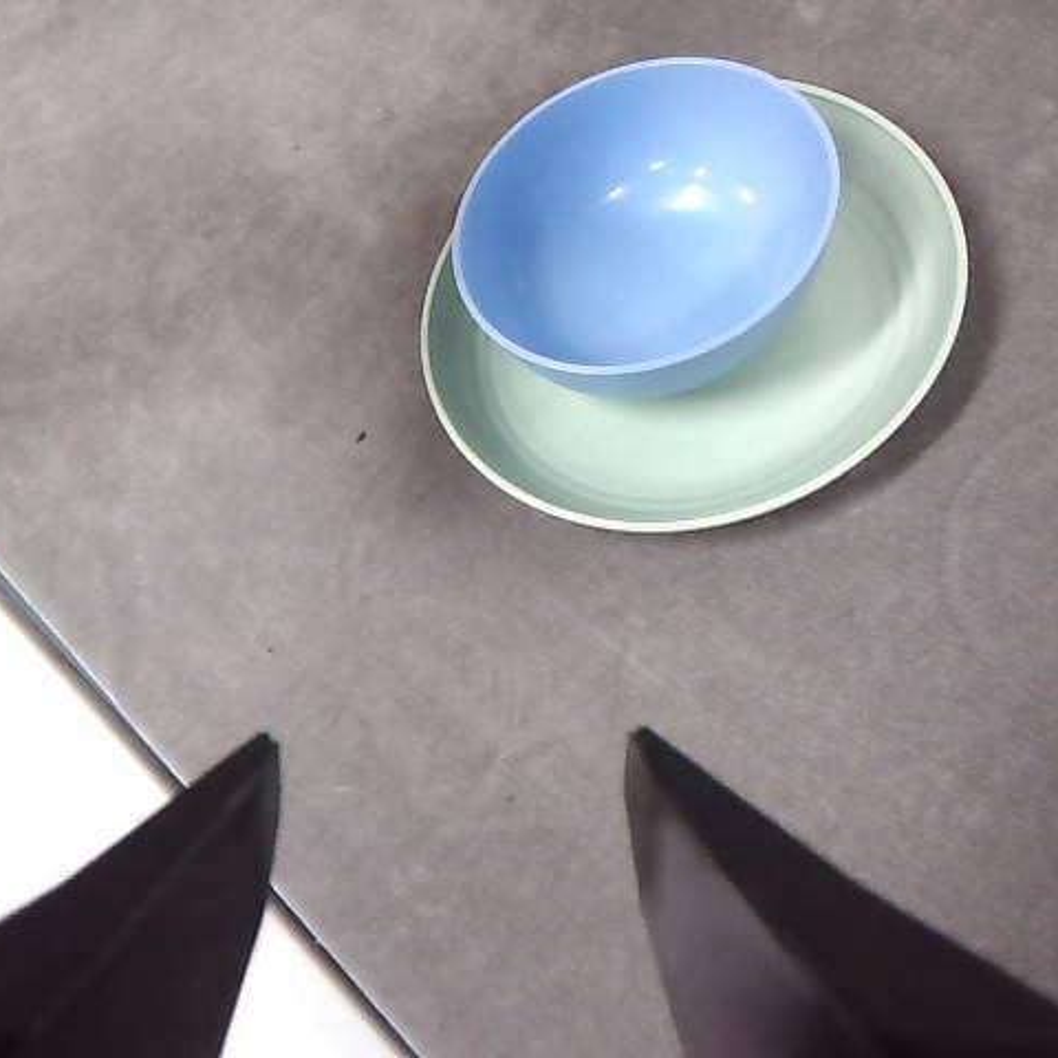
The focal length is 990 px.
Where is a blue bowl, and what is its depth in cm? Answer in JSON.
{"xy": [642, 230], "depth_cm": 40.5}
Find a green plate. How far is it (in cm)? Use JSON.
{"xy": [721, 452], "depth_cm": 36.5}
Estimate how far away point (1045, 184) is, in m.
0.37
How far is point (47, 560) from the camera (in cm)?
45.9
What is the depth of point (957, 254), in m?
0.34
